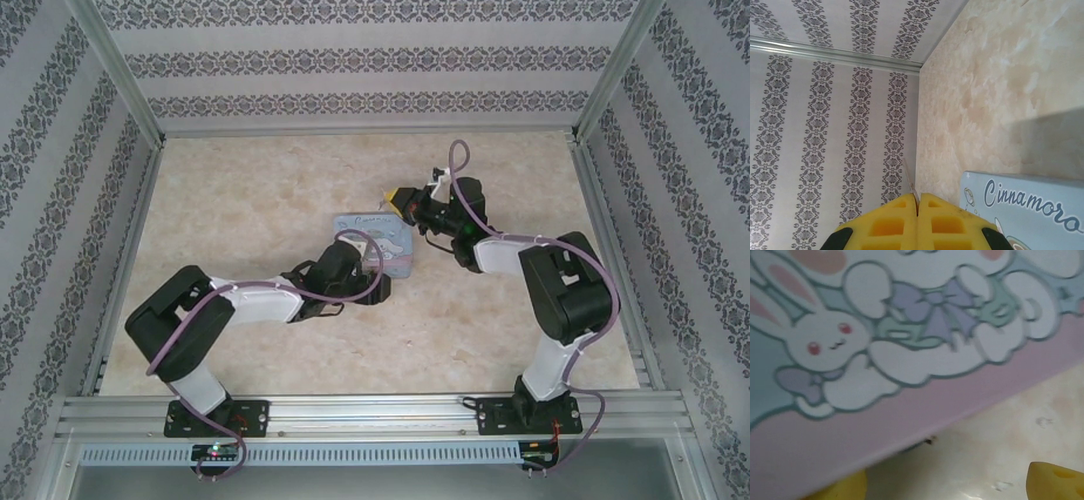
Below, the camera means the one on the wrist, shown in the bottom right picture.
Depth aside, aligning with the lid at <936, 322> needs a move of 0.3 centimeters left and 5.9 centimeters up.
